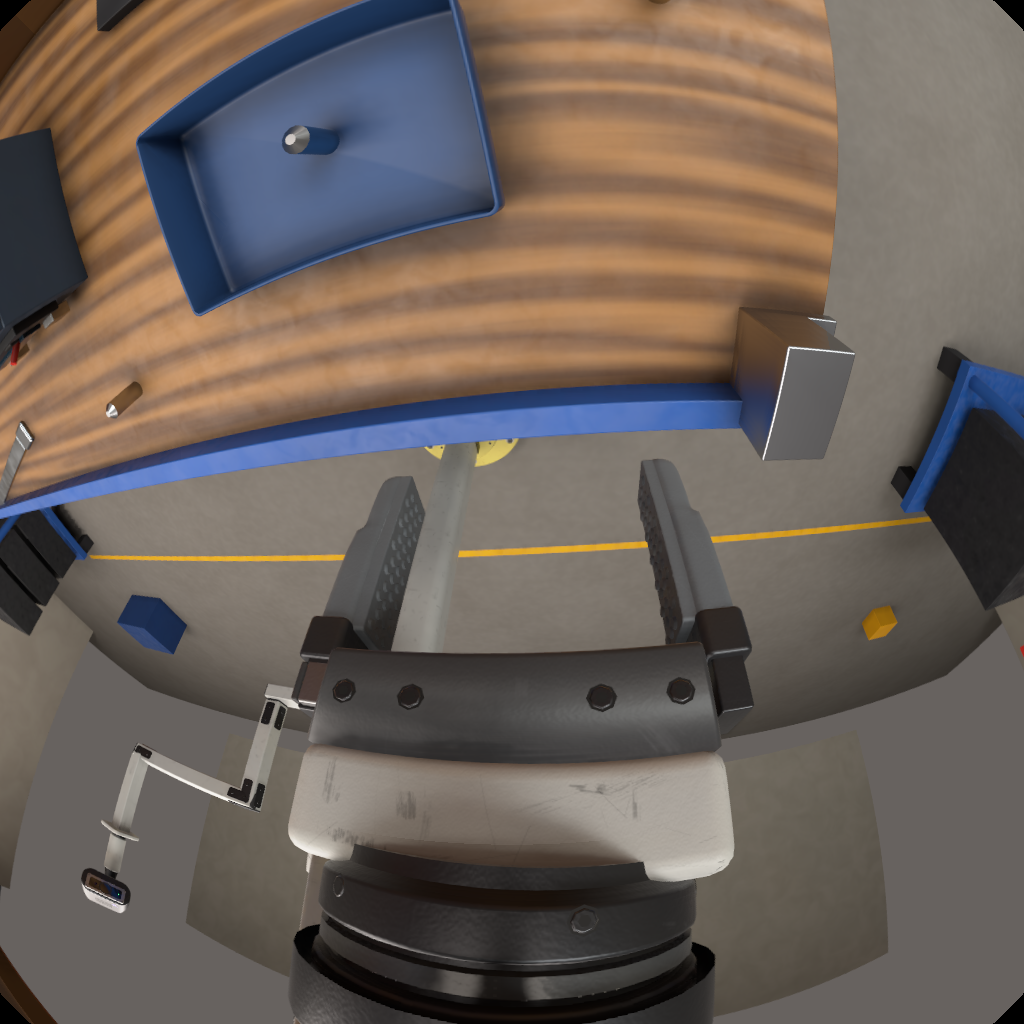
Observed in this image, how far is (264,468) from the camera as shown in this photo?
154.9cm

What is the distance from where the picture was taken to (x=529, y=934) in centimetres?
2.9

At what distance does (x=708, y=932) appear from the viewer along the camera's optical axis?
316.8 cm

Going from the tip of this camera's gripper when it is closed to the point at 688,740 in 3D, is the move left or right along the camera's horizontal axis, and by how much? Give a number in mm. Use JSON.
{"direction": "right", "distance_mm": 22}

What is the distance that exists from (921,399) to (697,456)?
1.075 m

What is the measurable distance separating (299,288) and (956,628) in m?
5.380

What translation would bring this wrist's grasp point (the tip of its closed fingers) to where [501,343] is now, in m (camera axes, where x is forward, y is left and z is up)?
(0.209, 0.013, 0.135)

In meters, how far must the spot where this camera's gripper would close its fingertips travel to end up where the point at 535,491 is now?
1.447

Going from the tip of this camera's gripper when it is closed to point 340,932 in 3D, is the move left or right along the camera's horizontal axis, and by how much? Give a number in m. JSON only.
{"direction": "left", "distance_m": 0.027}

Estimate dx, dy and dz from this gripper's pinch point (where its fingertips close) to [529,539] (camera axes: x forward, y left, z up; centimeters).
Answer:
(162.6, -6.8, -12.2)

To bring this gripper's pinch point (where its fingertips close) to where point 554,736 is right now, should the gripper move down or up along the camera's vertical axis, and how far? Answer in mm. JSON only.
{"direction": "down", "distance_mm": 42}

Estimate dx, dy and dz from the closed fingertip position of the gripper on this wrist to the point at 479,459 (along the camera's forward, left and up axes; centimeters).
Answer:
(129.5, 11.5, 17.0)

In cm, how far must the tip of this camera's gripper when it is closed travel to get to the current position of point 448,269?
25.3

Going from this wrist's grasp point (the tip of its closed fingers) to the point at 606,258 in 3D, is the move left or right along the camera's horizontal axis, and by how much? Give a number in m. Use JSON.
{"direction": "right", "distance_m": 0.068}

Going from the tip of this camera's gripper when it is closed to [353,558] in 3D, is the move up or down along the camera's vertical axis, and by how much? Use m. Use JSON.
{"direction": "down", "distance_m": 0.020}

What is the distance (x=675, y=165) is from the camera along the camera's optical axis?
0.222 metres

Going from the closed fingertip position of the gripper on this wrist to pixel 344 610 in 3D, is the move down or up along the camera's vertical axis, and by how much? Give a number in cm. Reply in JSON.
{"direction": "down", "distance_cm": 3.1}

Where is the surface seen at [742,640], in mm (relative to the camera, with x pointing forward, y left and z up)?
(73, -45, -25)

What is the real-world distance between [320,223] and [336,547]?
1.787m

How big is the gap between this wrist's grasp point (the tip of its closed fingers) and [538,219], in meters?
0.250
